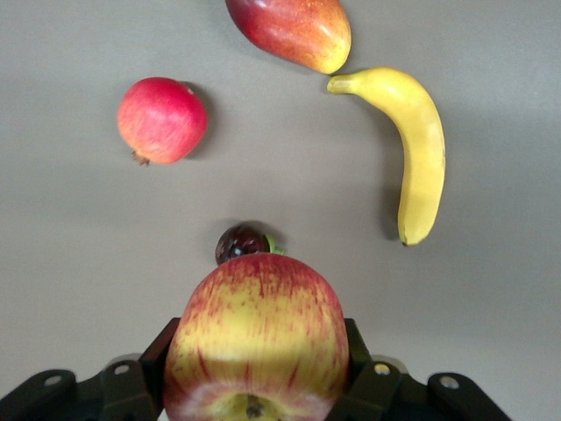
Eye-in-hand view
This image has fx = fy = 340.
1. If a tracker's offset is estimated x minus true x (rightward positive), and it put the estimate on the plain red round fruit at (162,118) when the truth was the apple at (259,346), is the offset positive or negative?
negative
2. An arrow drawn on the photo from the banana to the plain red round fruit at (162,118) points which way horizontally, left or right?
left
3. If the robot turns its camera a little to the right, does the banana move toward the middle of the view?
yes
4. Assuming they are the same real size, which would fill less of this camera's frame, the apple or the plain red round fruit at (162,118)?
the plain red round fruit
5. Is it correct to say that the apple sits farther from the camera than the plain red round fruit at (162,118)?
no
